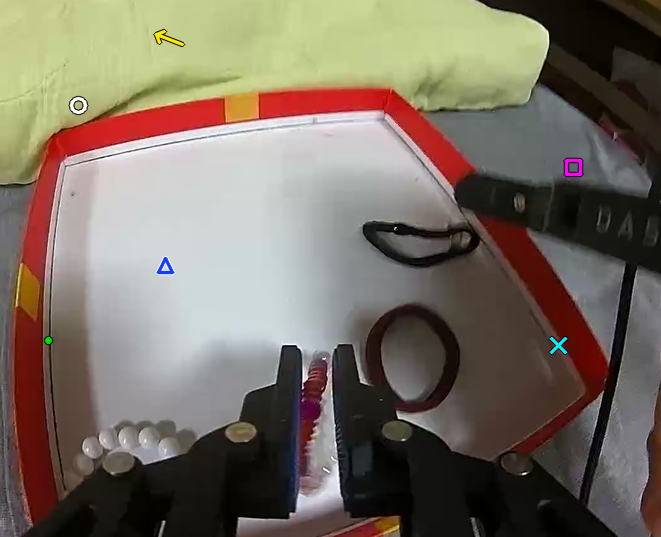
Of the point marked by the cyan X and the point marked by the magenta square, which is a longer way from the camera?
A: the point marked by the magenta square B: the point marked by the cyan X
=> A
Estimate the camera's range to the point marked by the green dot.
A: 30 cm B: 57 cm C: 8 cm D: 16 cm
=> D
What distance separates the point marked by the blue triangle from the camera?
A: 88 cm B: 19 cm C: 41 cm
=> B
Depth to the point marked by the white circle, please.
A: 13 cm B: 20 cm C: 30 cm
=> B
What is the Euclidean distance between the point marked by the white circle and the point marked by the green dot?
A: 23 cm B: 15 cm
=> B
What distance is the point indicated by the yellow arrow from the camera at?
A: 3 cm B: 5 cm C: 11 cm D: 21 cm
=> D
